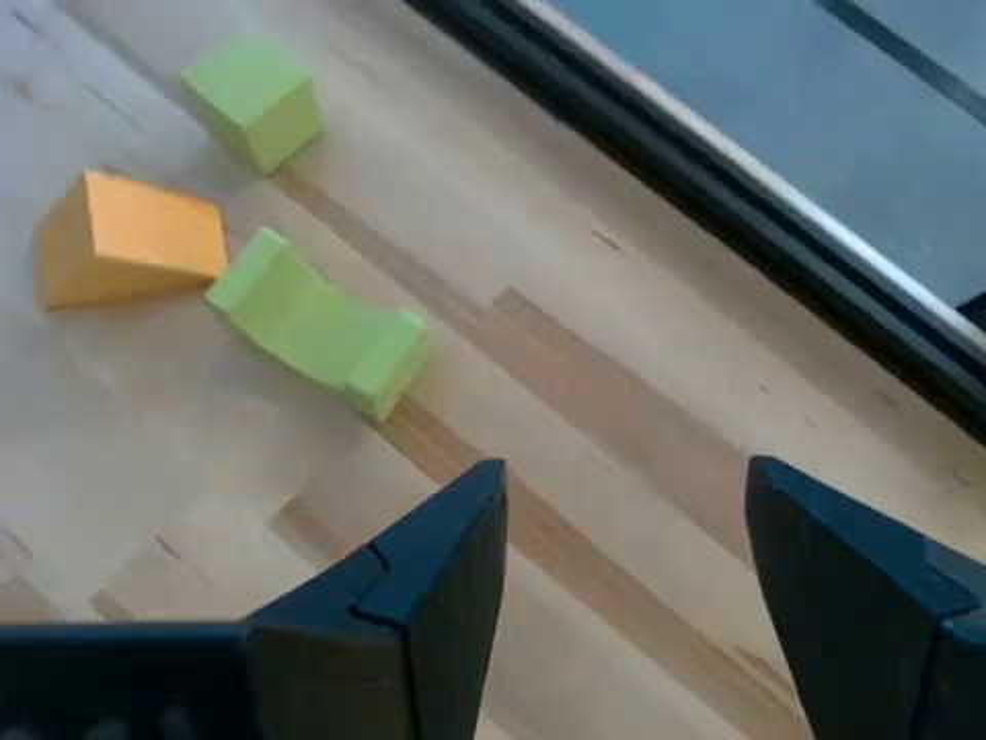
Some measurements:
Suppose I mirror this picture across its vertical axis. Would the orange block at (128,235) then appear on the left or right? Format: JSON
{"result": "right"}
Seen from the wrist camera, if the arm fetches the green block at (251,85) and brings it back to the gripper's starting point, is the trip back a move to the left? Format: JSON
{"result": "no"}
Sweeping upward from the bottom border of the picture, would the orange block at (128,235) be reached after the green block at (251,85)? Format: JSON
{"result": "no"}
If the photo were read like a map with north at the top, which of the orange block at (128,235) or the green block at (251,85) would be further south? Format: JSON
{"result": "the orange block"}
Which side should I shove the green block at (251,85) from, right or left, so it slides out of the frame across the closer side edge? Format: JSON
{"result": "right"}
